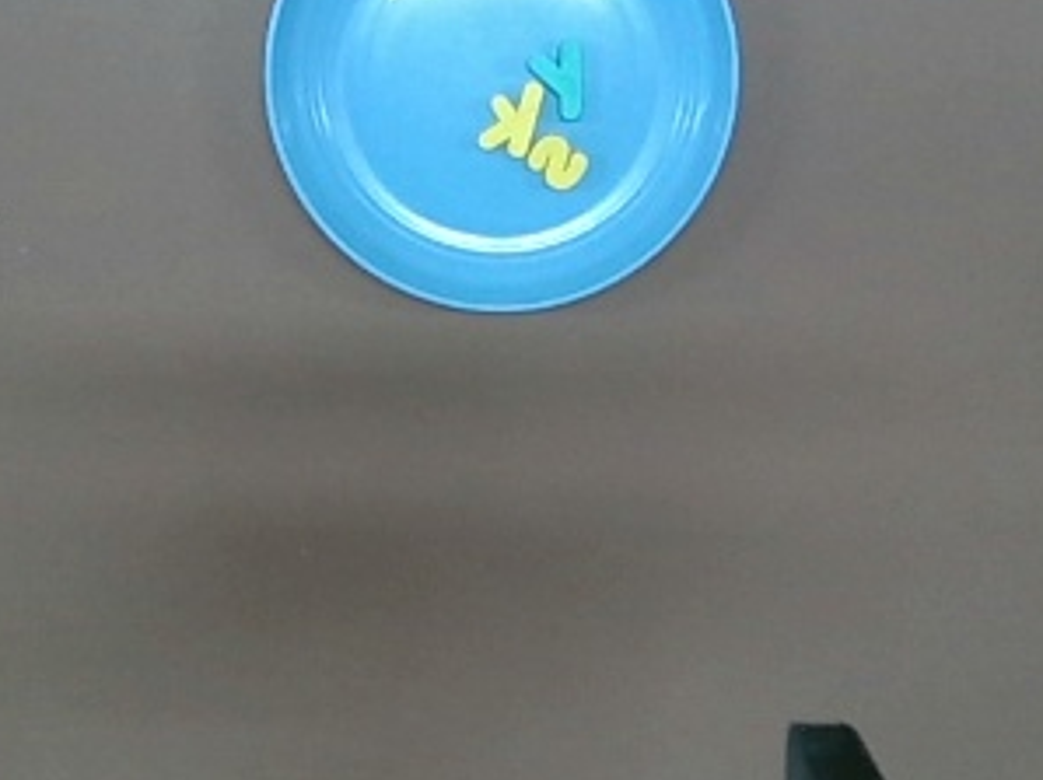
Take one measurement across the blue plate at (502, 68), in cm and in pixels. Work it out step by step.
Real span ≈ 19.7 cm
Opposite edges: (267, 73), (736, 73)
Span in the image = 736 - 267 = 469 px
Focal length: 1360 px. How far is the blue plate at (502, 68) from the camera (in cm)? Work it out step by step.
Distance = focal length · real span / span in the image = 1360 · 19.7 / 469 = 57.1 cm
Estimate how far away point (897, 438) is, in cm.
62.1
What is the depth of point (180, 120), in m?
0.590
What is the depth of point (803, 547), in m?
0.628
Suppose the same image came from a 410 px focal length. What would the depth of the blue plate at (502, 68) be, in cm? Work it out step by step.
Distance = focal length · real span / span in the image = 410 · 19.7 / 469 = 17.2 cm
